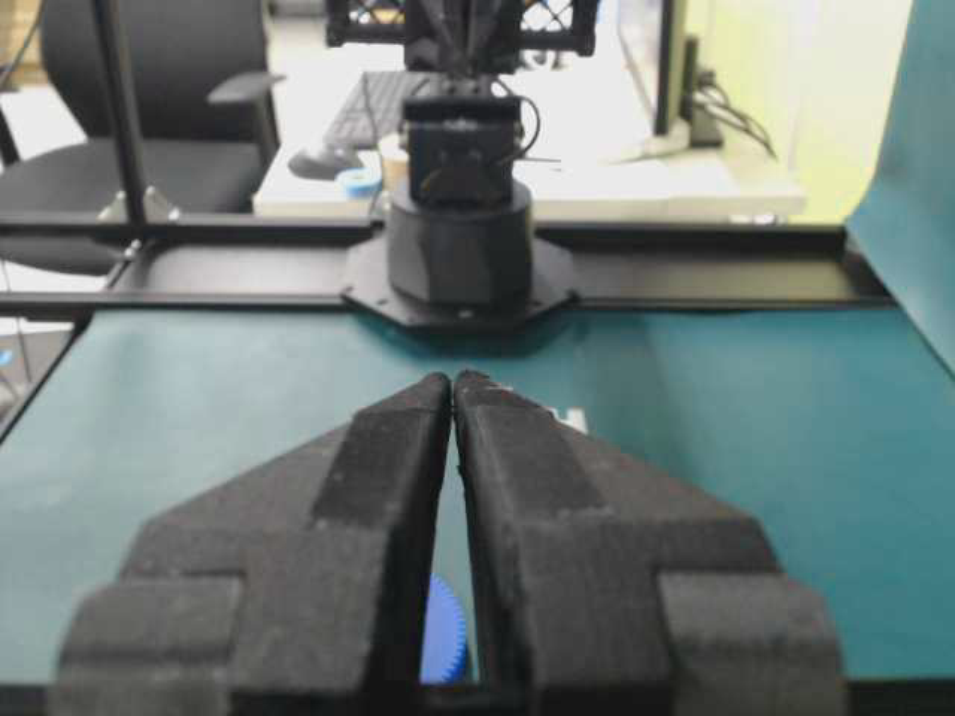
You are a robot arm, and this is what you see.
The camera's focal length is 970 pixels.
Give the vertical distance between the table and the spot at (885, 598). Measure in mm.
0 mm
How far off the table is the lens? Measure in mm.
322 mm
